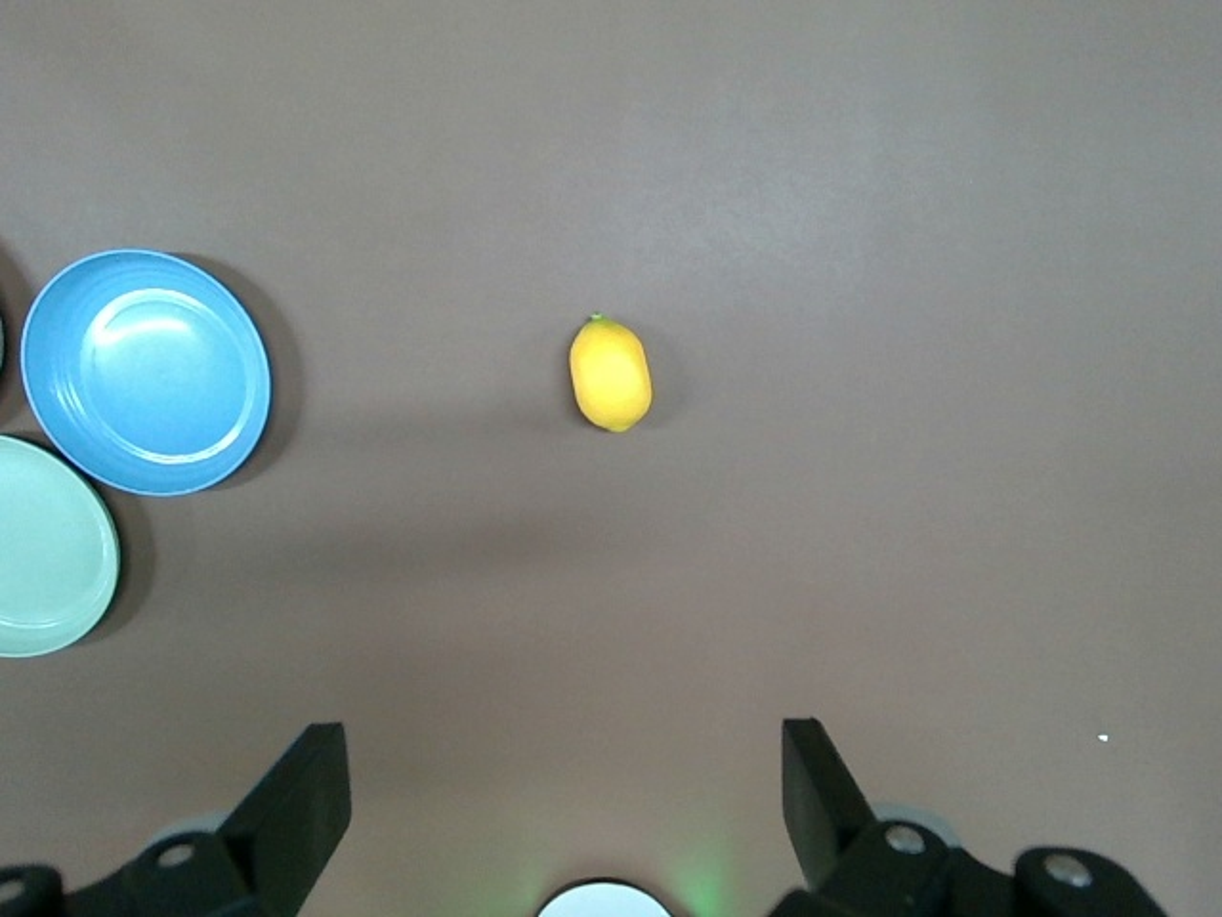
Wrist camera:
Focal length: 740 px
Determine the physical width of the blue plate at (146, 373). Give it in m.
0.195
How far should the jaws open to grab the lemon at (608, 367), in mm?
57
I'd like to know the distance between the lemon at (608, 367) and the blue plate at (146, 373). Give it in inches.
15.3
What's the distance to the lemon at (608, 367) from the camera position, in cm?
55.7
